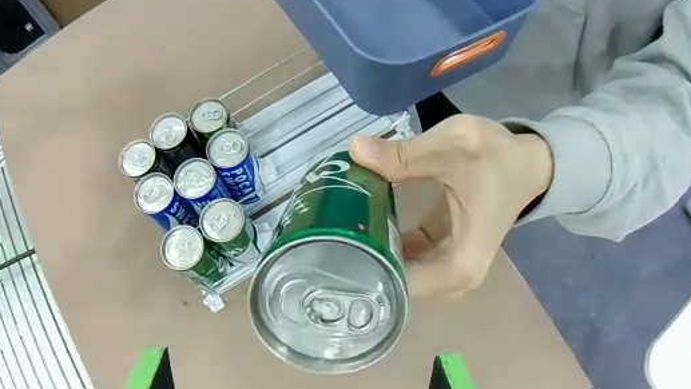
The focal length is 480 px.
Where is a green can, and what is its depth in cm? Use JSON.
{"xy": [185, 253], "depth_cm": 52.8}
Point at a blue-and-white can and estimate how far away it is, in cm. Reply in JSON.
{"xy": [230, 155], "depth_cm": 55.6}
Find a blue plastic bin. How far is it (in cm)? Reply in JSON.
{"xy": [408, 2], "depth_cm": 44.8}
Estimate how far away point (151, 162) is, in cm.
58.3
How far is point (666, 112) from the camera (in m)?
0.31
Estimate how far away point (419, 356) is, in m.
0.60
